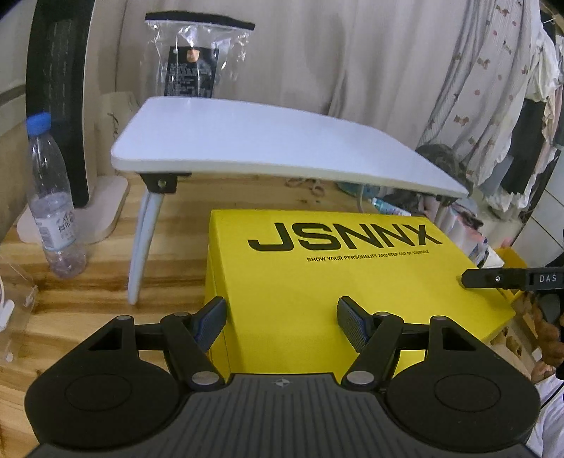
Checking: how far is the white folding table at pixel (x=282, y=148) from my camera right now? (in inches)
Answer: It's roughly 10 inches from the lens.
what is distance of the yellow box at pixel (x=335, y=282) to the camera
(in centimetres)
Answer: It's 18 centimetres away.
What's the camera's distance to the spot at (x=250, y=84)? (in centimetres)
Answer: The camera is 68 centimetres from the spot at (x=250, y=84).
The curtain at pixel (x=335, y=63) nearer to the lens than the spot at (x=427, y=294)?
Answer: Nope.
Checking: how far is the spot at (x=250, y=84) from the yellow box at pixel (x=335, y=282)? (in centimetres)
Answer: Somewhere around 71 centimetres.
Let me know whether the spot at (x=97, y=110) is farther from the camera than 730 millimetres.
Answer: Nope.
